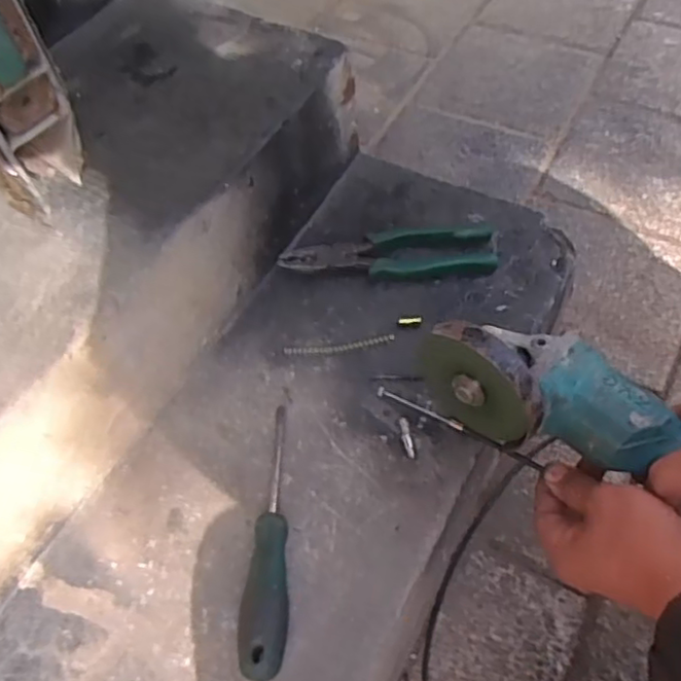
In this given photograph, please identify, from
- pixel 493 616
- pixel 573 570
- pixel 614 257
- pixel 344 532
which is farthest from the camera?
pixel 614 257

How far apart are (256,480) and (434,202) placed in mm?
345

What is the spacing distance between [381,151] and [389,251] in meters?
0.411

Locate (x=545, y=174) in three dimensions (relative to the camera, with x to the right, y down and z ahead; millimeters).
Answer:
(296, -240, 952)

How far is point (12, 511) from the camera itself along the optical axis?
1.513ft

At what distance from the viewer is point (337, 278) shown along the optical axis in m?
0.634

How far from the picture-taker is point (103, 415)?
506 millimetres

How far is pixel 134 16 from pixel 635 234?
2.178ft

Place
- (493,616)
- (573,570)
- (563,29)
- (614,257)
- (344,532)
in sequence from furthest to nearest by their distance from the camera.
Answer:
(563,29) > (614,257) > (493,616) > (344,532) > (573,570)

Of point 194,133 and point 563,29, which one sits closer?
point 194,133

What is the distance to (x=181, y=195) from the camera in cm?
52.1

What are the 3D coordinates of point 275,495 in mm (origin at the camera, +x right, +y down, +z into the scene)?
(-51, 121, 516)

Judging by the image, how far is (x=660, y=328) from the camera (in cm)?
79.4

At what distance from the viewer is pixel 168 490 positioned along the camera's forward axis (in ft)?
1.727

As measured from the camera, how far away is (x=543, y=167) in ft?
3.149

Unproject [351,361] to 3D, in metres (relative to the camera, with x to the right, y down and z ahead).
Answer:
(0.010, 0.019, 0.587)

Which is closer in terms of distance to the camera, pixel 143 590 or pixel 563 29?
pixel 143 590

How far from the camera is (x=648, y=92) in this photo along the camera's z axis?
1038 mm

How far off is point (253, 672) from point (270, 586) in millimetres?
53

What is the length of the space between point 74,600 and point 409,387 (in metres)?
0.307

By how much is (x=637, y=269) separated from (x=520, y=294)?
315mm

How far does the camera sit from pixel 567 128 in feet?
3.291

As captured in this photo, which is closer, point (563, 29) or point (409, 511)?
point (409, 511)
